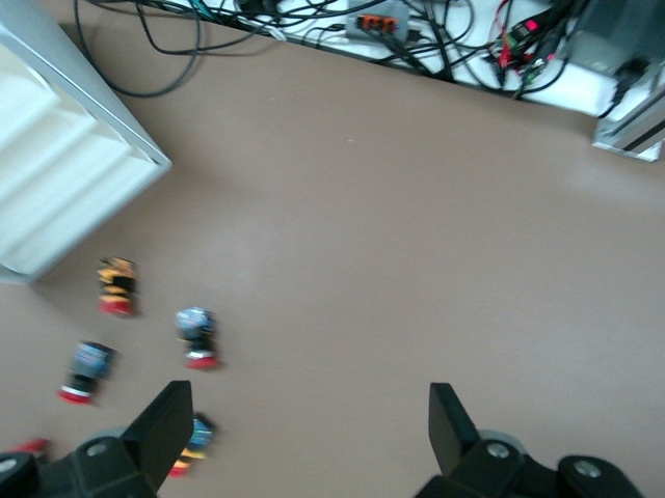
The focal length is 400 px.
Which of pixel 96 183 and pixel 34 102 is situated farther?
pixel 96 183

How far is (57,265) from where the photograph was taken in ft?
1.981

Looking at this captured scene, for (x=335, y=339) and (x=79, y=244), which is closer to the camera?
(x=335, y=339)

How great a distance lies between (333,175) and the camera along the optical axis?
585mm

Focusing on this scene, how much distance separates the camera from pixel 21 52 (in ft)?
1.172

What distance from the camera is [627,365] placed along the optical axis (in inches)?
19.80

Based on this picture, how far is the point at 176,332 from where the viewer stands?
0.567 m

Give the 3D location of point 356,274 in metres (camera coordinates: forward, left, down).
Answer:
(0.556, -0.029, 0.029)

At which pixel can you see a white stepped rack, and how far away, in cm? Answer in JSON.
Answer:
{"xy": [62, 176], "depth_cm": 50.5}

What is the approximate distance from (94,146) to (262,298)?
11.38 inches

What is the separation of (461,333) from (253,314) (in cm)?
28.3

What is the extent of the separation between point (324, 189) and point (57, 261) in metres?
0.419

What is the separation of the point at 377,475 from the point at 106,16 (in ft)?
2.724

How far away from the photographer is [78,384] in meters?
0.542

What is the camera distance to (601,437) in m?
0.491

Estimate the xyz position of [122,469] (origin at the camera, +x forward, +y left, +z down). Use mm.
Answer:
(97, 52, 53)

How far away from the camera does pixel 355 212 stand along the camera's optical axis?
57.2 centimetres

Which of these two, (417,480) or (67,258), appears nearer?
(417,480)
